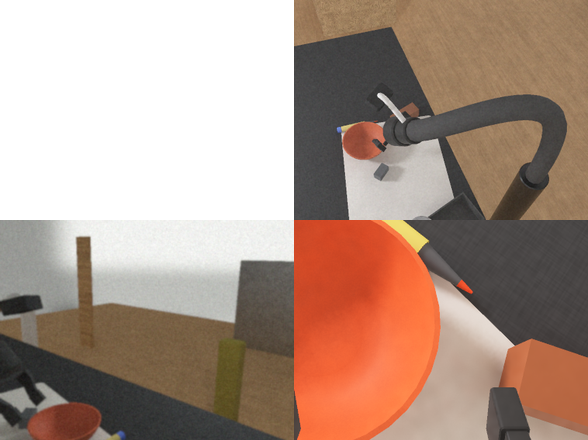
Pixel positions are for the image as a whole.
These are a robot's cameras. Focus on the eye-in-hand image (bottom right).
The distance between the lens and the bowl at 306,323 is 23.2 centimeters.
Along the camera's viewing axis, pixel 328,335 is 23.3 centimeters out.
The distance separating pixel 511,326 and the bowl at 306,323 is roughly 12.5 centimeters.
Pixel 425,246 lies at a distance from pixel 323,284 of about 6.5 centimeters.
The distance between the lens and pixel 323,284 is 23.8 centimeters.
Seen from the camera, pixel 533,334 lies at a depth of 26.2 centimeters.
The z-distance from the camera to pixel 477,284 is 26.2 centimeters.
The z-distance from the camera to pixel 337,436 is 20.0 centimeters.
